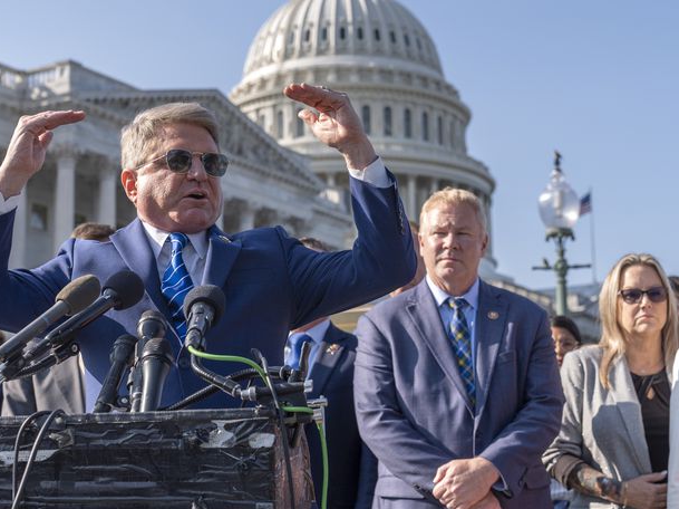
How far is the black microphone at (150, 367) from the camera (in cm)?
265.2
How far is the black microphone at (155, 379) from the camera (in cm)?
248.0
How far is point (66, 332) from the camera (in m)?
2.75
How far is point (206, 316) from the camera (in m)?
2.67
